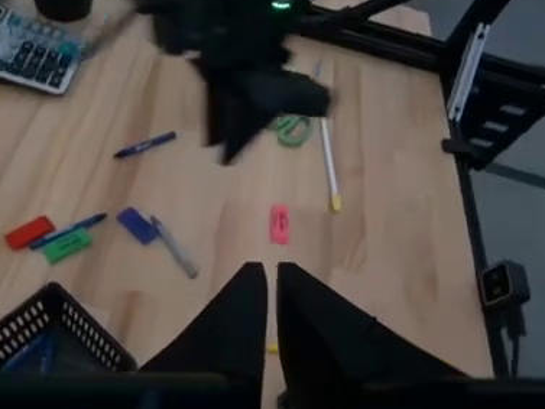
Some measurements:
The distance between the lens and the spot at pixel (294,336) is 3.4in.
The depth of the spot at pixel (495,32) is 106.3in.
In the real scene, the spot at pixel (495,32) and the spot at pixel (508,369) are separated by 103.0in, point to point.
